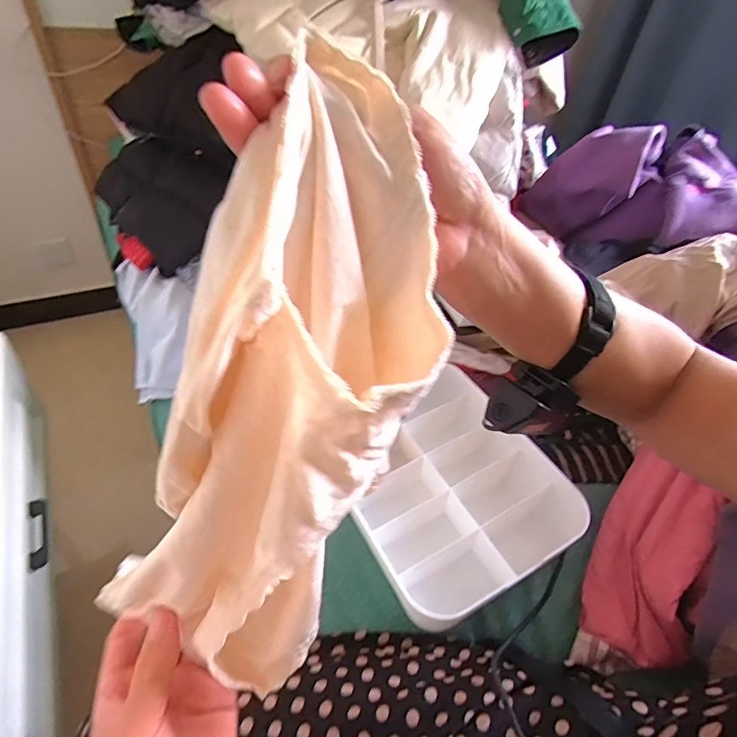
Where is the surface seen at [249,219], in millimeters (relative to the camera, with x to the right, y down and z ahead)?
(-44, -55, 165)

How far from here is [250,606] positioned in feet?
0.730

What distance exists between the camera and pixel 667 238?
764 millimetres

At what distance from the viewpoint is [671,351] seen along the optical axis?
0.999 feet

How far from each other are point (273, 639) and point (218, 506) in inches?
3.85

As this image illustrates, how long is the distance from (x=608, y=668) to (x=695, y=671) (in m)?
0.085

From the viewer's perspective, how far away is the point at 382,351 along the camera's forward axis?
229mm

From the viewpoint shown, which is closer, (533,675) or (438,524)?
(533,675)

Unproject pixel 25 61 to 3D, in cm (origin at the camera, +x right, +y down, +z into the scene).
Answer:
(-88.2, -78.9, 114.8)

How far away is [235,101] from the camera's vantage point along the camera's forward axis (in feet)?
0.507

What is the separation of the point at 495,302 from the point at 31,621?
709mm

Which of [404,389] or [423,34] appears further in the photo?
[423,34]

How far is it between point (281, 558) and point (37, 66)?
153.4 cm

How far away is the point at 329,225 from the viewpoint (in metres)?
0.185

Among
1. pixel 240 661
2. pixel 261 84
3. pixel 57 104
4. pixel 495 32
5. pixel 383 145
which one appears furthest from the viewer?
pixel 57 104

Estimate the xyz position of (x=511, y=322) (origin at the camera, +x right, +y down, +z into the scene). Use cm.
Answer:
(8.1, -2.6, 25.5)

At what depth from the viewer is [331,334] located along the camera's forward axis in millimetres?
196

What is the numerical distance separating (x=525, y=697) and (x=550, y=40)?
0.959 m

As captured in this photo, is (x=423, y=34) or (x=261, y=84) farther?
(x=423, y=34)

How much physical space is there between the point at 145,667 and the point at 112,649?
0.063m

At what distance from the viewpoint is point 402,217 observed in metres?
0.200

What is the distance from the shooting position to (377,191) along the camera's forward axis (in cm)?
19.6

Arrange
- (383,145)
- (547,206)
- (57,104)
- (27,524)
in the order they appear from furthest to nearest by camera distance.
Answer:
(57,104) > (547,206) > (27,524) > (383,145)
